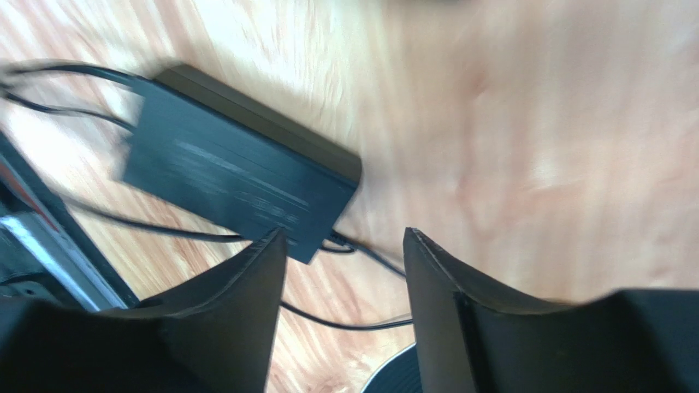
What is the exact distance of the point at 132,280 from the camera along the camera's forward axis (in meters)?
0.26

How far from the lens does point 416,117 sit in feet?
0.59

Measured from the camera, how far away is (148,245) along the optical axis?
0.789 feet

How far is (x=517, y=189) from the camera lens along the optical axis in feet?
0.66

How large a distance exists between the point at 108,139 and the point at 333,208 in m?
0.13

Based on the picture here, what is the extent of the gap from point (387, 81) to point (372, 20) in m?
0.03

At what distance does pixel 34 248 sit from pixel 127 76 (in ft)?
0.54

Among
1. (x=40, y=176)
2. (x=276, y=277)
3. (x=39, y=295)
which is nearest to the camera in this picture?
(x=276, y=277)

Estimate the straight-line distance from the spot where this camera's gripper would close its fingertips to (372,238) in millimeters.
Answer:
78

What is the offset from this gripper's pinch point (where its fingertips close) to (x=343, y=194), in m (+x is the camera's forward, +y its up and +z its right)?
(0.031, 0.018, 0.000)

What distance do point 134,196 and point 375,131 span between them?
156 mm

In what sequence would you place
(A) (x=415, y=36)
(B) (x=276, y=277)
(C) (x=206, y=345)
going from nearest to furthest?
(C) (x=206, y=345) → (B) (x=276, y=277) → (A) (x=415, y=36)

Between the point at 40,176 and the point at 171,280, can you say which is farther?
the point at 171,280

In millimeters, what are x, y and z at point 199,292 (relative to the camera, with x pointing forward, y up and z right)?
(82, -23, -34)

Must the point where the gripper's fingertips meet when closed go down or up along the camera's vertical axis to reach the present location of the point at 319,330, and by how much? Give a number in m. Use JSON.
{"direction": "down", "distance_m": 0.090}

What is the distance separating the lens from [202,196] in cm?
18.7

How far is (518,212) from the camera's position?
8.18 inches

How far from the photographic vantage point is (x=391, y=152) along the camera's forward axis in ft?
0.63

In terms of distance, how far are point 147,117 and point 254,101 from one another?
5.0cm

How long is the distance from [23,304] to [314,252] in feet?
0.57

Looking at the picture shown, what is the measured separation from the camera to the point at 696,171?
0.612ft

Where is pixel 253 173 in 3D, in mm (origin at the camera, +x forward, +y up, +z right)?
(176, 11, -46)

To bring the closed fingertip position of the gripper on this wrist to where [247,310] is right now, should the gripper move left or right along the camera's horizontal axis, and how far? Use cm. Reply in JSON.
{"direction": "left", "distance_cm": 2.5}

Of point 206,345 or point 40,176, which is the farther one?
point 40,176

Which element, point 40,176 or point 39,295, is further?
point 39,295

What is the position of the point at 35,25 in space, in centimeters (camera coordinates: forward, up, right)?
(16.8, 8.1, -14.9)

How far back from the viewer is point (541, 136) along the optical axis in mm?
182
